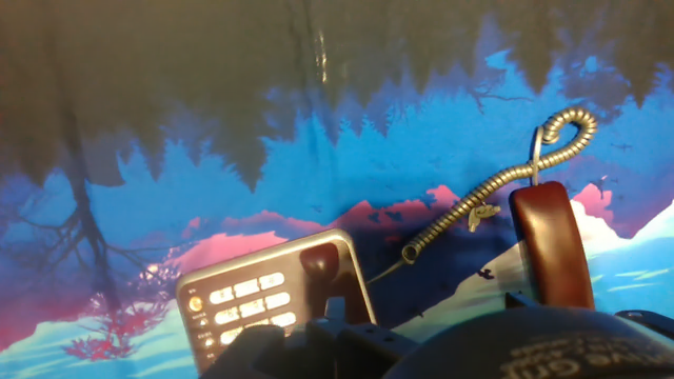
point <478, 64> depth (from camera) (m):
0.440
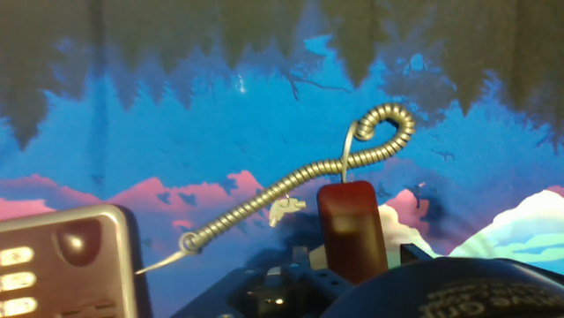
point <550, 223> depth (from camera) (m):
0.363
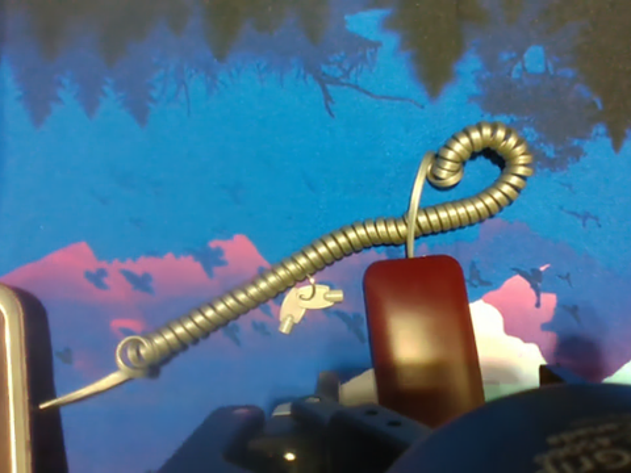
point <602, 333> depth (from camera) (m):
0.302
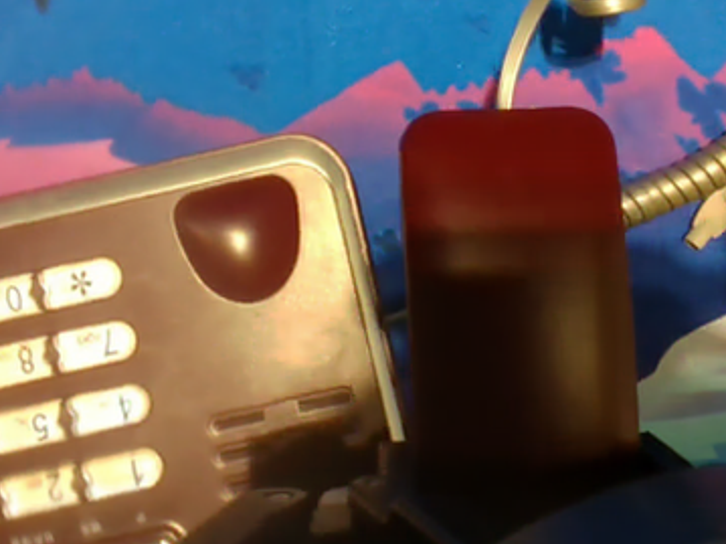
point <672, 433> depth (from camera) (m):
0.301
